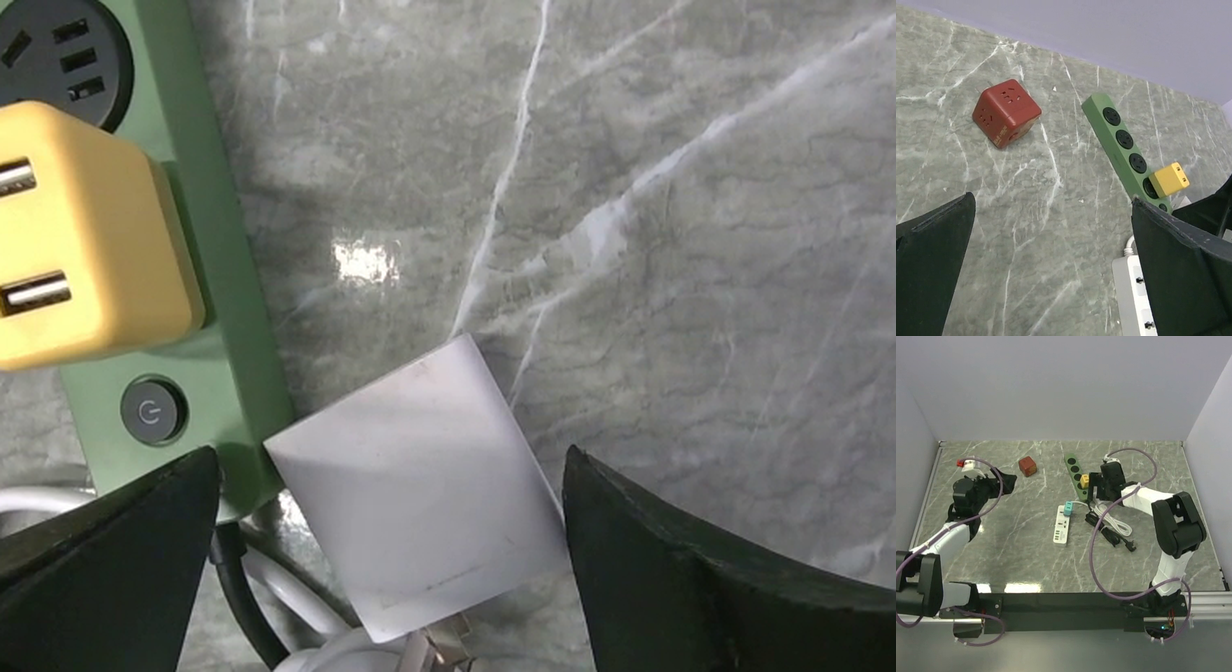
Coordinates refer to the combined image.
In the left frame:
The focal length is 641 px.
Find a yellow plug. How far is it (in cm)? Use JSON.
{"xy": [54, 226], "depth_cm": 9.9}
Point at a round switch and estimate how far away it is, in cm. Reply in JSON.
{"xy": [151, 411], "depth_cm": 15.1}
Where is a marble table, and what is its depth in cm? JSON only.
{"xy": [692, 195], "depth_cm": 15.4}
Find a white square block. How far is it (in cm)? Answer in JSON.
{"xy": [423, 487], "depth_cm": 14.2}
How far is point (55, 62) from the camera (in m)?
0.142
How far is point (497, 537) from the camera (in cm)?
14.1
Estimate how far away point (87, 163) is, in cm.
10.3
